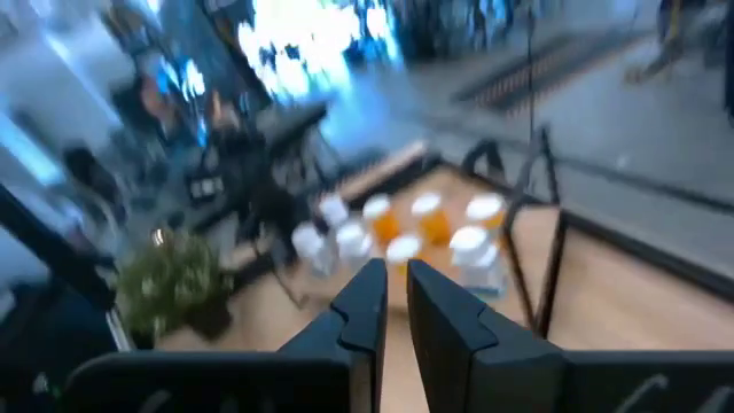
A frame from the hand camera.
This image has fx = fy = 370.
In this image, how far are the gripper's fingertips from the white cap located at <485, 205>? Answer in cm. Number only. 40.0
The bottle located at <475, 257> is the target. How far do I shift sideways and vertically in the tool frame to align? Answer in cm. right: 11.2 and down: 14.0
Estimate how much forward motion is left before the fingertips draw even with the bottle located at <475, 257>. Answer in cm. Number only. 27.0
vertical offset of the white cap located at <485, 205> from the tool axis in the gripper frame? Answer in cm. down: 11.1
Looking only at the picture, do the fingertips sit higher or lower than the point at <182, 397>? higher
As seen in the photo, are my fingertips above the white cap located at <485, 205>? no
